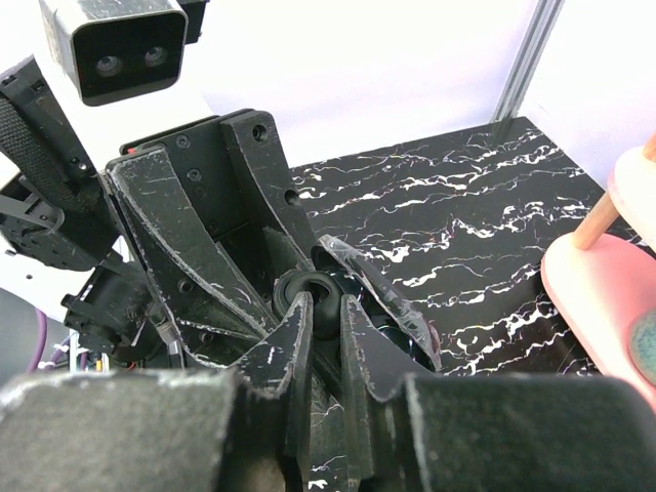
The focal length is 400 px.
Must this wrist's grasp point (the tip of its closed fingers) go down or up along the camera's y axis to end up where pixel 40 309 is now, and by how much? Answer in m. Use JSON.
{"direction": "down", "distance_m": 0.037}

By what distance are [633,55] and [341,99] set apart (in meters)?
0.451

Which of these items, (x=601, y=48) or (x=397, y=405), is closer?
(x=397, y=405)

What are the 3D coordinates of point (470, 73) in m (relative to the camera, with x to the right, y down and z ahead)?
(0.263, -0.335, 0.755)

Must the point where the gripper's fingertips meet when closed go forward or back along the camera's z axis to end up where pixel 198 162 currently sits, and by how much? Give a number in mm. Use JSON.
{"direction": "forward", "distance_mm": 26}

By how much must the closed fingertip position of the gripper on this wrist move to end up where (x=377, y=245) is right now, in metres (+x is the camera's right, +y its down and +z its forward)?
(0.072, -0.027, 0.471)

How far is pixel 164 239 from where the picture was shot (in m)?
0.152

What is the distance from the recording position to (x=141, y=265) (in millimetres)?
177

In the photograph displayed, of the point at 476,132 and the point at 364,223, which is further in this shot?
the point at 476,132

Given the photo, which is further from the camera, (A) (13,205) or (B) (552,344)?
(B) (552,344)

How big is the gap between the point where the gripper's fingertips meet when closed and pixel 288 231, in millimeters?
43

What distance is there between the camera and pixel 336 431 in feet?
1.497

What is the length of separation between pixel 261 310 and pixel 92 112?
0.105 metres

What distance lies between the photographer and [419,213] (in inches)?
26.03

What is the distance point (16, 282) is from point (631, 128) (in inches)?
33.20

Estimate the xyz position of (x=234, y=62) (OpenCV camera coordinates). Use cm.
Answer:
(-14.4, -27.7, 58.8)

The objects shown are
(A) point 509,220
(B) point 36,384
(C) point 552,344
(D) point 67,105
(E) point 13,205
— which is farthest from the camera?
(A) point 509,220

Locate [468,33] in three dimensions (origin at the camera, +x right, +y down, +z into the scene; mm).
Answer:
(236, -374, 685)

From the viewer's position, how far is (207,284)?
15.5 cm

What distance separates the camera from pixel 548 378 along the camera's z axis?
0.033m

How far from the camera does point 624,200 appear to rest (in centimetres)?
42.0

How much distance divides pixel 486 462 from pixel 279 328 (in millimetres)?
82

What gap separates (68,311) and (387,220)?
44.9 centimetres

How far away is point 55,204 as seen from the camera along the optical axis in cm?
24.4

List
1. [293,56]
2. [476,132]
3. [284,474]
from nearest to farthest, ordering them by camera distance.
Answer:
[284,474], [293,56], [476,132]

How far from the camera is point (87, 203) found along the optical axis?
0.251 metres

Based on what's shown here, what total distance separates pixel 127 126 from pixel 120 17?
48 mm
